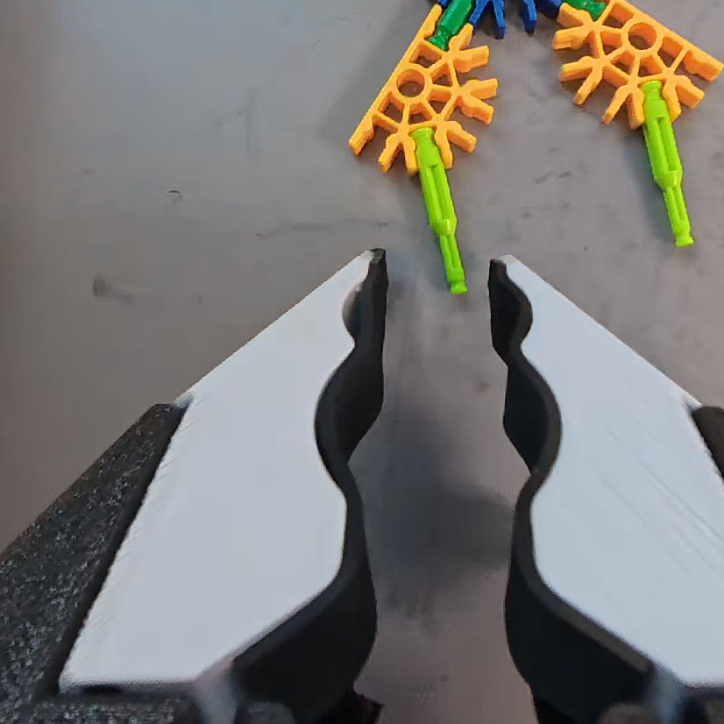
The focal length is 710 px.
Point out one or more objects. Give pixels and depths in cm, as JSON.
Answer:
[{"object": "light green rod", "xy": [441, 205], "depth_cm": 15.1}]

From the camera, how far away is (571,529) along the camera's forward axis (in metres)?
0.08

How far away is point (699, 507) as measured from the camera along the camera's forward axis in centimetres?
7.7

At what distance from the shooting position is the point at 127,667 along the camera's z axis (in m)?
0.07

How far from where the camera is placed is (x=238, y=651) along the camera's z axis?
6.8 cm

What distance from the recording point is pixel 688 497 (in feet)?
0.26

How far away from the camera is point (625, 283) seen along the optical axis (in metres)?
0.15

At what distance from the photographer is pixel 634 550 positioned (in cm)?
7.3
